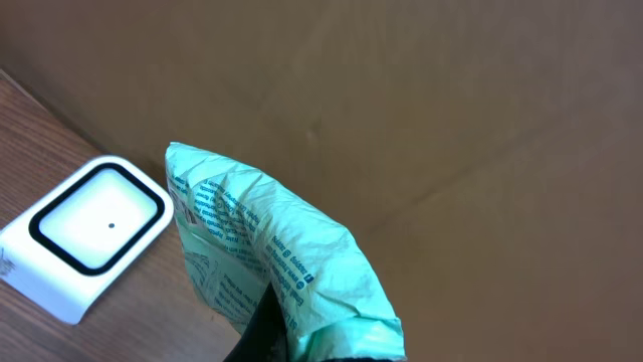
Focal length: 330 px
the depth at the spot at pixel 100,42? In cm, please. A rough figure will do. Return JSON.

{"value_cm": 29}

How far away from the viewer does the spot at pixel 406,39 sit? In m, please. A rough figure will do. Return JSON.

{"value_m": 0.19}

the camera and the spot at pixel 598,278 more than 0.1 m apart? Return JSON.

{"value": true}

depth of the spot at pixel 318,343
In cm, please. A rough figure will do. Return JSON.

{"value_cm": 6}

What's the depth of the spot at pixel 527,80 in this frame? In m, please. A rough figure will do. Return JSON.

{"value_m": 0.18}

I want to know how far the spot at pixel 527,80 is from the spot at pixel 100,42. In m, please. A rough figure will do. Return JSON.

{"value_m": 0.34}

